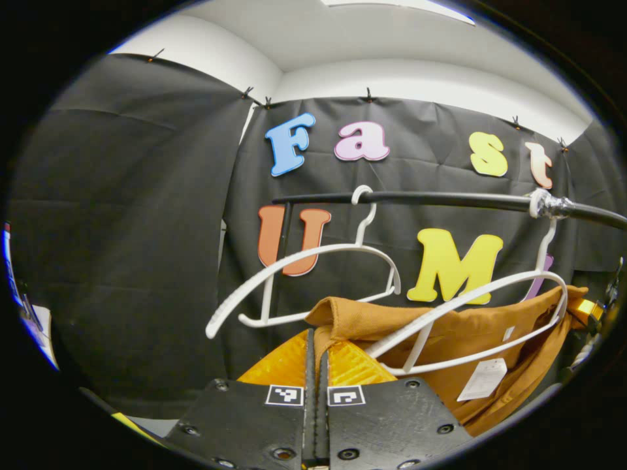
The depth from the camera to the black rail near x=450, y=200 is 17.8 centimetres.
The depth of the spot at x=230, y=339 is 85.3 centimetres.
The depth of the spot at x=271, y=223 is 82.1 centimetres.
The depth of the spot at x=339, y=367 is 8.6 centimetres.
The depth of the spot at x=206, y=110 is 65.8 centimetres.
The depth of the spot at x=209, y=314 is 77.8 centimetres.
